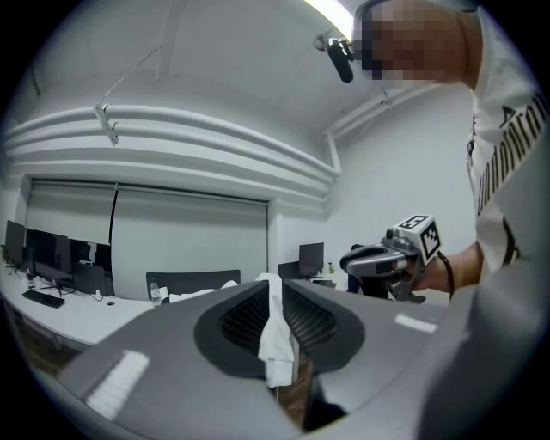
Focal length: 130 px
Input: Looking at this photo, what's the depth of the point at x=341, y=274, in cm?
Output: 159.7
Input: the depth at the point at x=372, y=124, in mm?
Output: 1406
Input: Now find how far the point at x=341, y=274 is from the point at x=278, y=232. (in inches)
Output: 41.9
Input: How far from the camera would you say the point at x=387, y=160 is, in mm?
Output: 1299
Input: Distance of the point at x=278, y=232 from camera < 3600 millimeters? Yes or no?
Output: Yes.
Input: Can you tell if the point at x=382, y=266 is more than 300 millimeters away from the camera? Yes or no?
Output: No.
